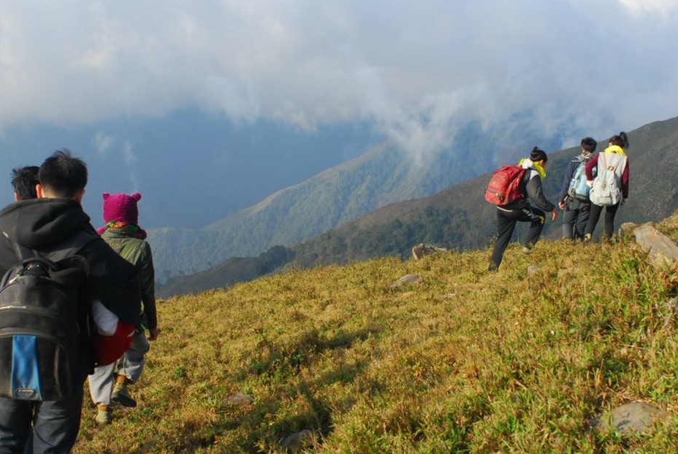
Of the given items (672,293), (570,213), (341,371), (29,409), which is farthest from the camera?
(570,213)

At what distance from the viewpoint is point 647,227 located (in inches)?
307

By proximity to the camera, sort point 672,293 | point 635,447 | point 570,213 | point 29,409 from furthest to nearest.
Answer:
point 570,213 → point 672,293 → point 29,409 → point 635,447

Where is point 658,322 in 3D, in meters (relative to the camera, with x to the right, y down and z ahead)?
(3.01, 0.91, 4.89)

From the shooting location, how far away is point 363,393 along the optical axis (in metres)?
5.60

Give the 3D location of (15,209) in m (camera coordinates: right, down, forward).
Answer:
(-2.53, -0.14, 4.18)

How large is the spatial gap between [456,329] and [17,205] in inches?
209

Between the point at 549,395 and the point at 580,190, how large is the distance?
31.4 feet

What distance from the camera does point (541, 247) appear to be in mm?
12140

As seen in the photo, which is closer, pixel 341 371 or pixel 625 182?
pixel 341 371

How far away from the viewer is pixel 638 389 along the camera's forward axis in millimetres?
4019

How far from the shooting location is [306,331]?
996 centimetres

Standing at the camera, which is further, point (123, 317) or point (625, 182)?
point (625, 182)

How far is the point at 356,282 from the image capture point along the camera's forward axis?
1399 centimetres

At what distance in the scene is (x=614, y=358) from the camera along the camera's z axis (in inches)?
177

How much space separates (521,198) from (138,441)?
8.30 metres

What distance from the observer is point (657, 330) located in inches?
187

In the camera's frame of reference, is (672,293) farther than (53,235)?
Yes

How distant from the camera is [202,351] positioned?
984cm

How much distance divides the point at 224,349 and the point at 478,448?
22.1ft

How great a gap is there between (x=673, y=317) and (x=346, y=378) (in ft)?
12.3

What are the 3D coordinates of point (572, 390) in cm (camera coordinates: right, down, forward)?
(185, 130, 410)

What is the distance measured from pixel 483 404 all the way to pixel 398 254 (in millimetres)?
14122
